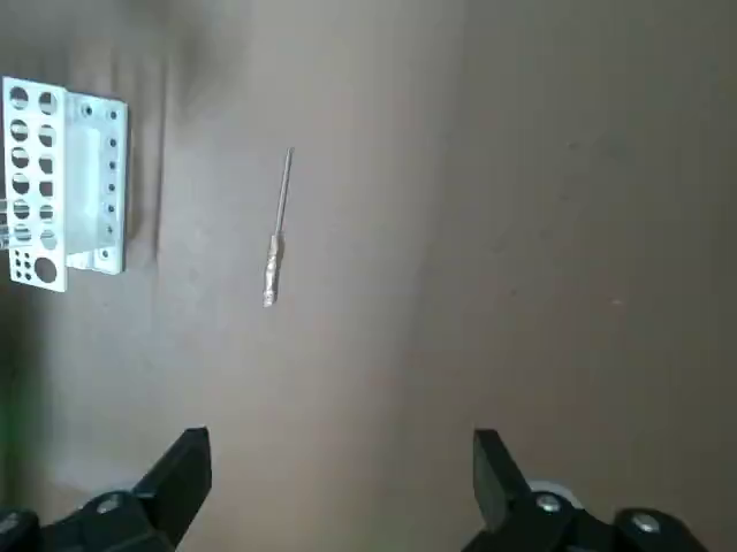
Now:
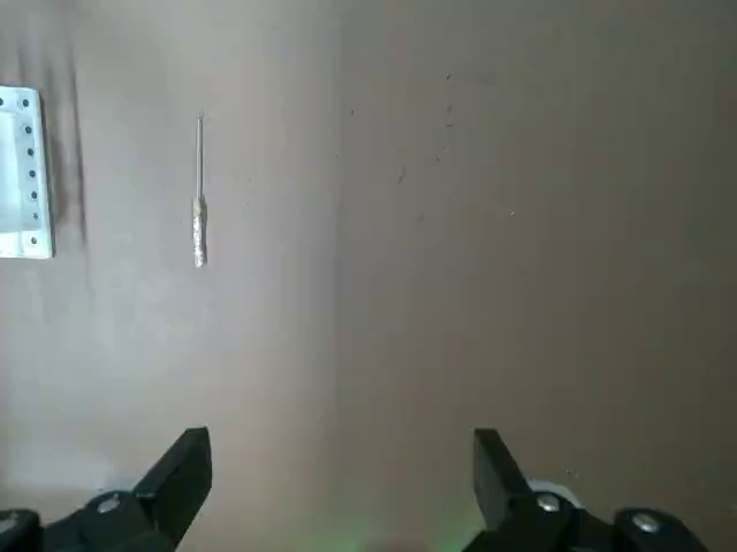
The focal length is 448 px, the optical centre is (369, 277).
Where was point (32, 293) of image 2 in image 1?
[97, 304]
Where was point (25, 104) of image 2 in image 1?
[113, 116]
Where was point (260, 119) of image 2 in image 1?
[354, 163]
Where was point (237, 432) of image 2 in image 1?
[283, 472]
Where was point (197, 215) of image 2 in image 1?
[273, 254]
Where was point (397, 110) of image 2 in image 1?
[506, 175]
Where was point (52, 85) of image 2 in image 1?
[142, 100]
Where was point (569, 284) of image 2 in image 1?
[664, 386]
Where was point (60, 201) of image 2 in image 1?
[136, 218]
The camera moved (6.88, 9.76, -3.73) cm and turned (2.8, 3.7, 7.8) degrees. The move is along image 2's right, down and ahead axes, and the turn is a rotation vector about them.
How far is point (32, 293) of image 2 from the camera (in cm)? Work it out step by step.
Same point in image 1: (97, 304)
Lens distortion: small
Corrected for the turn = (97, 304) rotated by (-2.8, -3.7, -7.8) degrees = (62, 368)
Disparity in y = 368 - 293 = 75 px
Pixels from centre = 368 - 277 = 91 px
Depth = (focal length · move down - pixels from centre · move ahead) / disparity = (448 · 9.76 - 91 · (-3.73)) / 75 = (4372.48 - (-339.43)) / 75 = 4711.91 / 75 = 62.8 cm
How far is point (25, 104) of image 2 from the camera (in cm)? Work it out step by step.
Same point in image 1: (113, 116)
Lens distortion: small
Corrected for the turn = (113, 116) rotated by (-2.8, -3.7, -7.8) degrees = (58, 173)
Disparity in y = 173 - 104 = 69 px
Pixels from centre = 173 - 277 = -104 px
Depth = (focal length · move down - pixels from centre · move ahead) / disparity = (448 · 9.76 - (-104) · (-3.73)) / 69 = (4372.48 - 387.92) / 69 = 3984.56 / 69 = 57.7 cm
